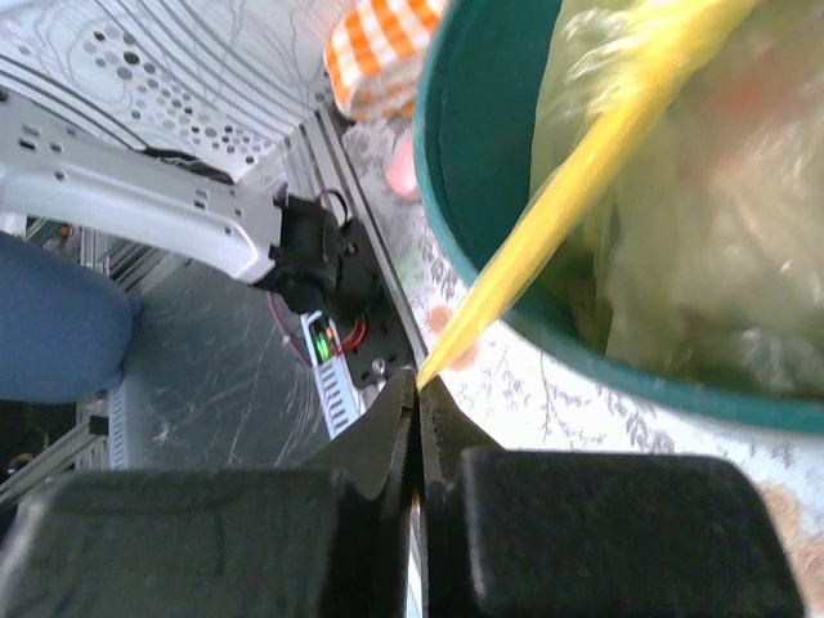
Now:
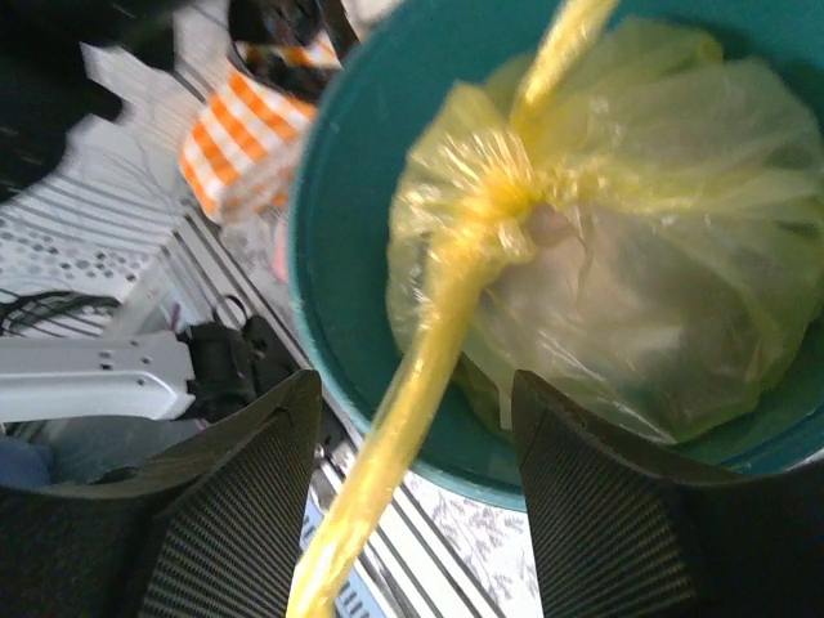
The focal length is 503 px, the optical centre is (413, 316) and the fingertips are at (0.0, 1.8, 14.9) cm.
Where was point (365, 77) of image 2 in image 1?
out of view
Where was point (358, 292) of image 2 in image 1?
[492, 149]
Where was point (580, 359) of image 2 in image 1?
[789, 259]
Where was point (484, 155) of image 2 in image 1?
out of view
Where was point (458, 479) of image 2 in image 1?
[572, 342]
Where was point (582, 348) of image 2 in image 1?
[792, 244]
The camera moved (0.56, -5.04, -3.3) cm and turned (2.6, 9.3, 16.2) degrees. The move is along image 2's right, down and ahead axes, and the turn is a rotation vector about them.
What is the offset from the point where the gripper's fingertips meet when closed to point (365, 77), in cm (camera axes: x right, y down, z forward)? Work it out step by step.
Same point in image 1: out of view, so can't triangulate
Depth ≈ 25.2 cm
Right of the camera ≈ -2.5 cm
Down from the camera ≈ -12.1 cm
From the fingertips = (right, down, depth) - fingertips = (-2.5, -12.1, 25.2) - (0.0, 1.8, 14.9) = (-2.5, -13.9, 10.3) cm
Between the fingers? no
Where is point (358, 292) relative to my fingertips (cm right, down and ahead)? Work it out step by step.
Same point in image 1: (492, 149)
Lens distortion: small
With the camera's turn undone = (492, 149) rotated by (-2.6, -9.3, -16.2) degrees = (365, 171)
Disparity in y = 171 - 292 = -121 px
Pixels from centre = 171 - 316 = -145 px
Depth = (focal length * move down - pixels from centre * move ahead) / disparity = (503 * (-5.04) - (-145) * (-3.3)) / (-121) = (-2535.12 - 478.5) / (-121) = -3013.62 / (-121) = 24.9 cm
Right of the camera = (x - centre x) * depth / focal length = (358 - 413) * 24.9 / 503 = -2.7 cm
Down from the camera = (y - centre y) * depth / focal length = (292 - 316) * 24.9 / 503 = -1.2 cm
From the fingertips = (right, down, depth) - fingertips = (-2.7, -1.2, 24.9) - (0.0, 1.8, 14.9) = (-2.7, -3.0, 10.0) cm
Between the fingers? no
